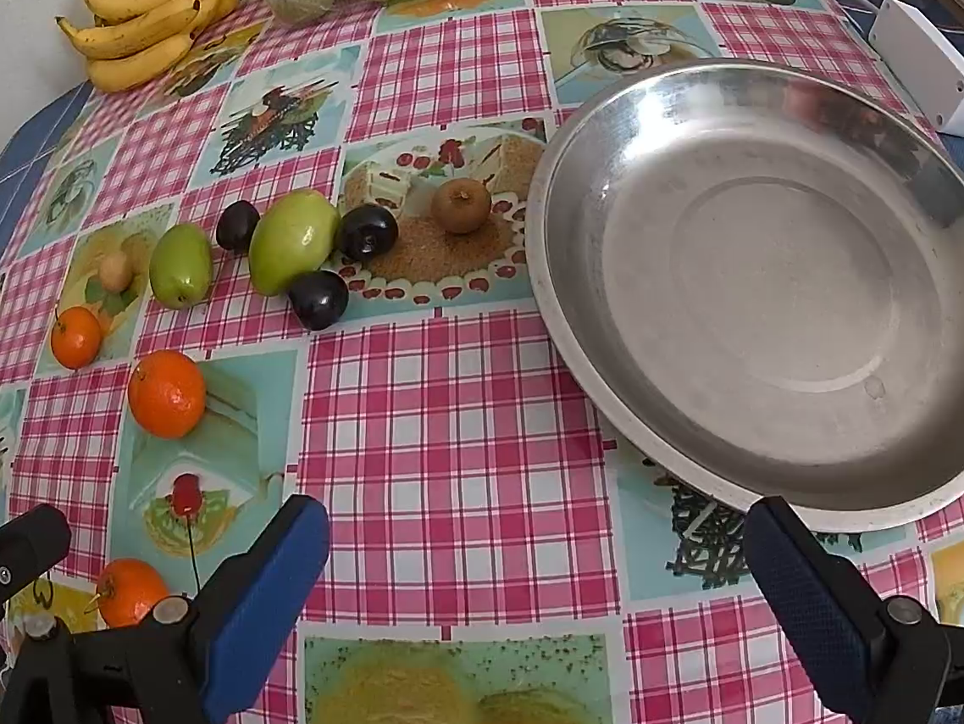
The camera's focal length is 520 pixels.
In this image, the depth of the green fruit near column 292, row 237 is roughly 20.4 cm.
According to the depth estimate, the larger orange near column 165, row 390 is 18.0 cm from the camera.
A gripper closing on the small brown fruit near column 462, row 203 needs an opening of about 2.6 cm.
